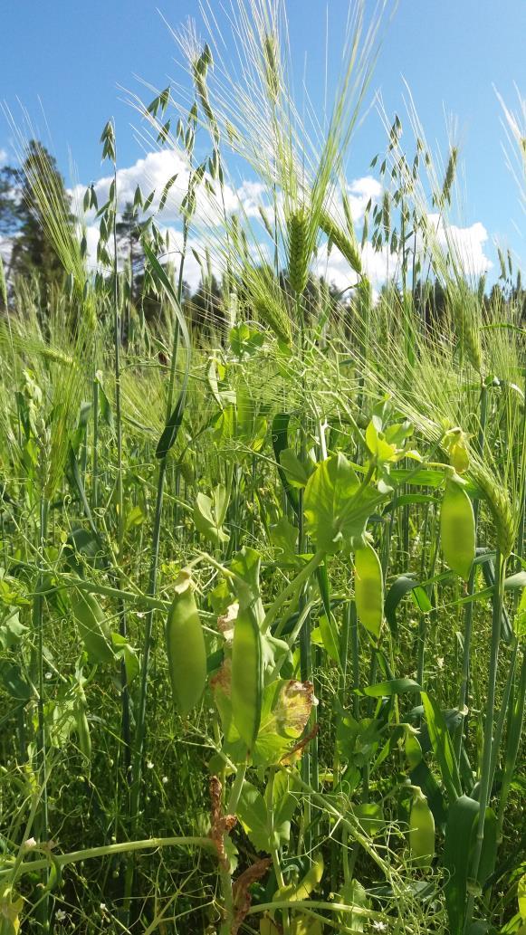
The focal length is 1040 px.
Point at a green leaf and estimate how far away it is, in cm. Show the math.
Position in the image: (442, 747)
Endpoints: (425, 691), (455, 798)
Size in pixels = sqrt((455 - 425)**2 + (798 - 691)**2) = 111 px
Actual size ~ 5.8 cm
Depth = focal length * actual size / size in pixels = 1040 * 5.8 / 111 = 54.3 cm
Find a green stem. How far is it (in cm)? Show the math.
Position in the image: (153, 592)
Endpoints: (125, 905), (186, 227)
Size in pixels = sqrt((186 - 125)**2 + (905 - 227)**2) = 681 px
Actual size ~ 39.1 cm
Depth = focal length * actual size / size in pixels = 1040 * 39.1 / 681 = 59.7 cm
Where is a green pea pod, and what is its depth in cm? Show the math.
Position in the image: (186, 648)
Endpoints: (183, 571), (186, 715)
Size in pixels = sqrt((186 - 183)**2 + (715 - 571)**2) = 144 px
Actual size ~ 5.3 cm
Depth = focal length * actual size / size in pixels = 1040 * 5.3 / 144 = 38.3 cm
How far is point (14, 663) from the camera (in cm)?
62.2
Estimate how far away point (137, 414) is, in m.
0.79
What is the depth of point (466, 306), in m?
0.69
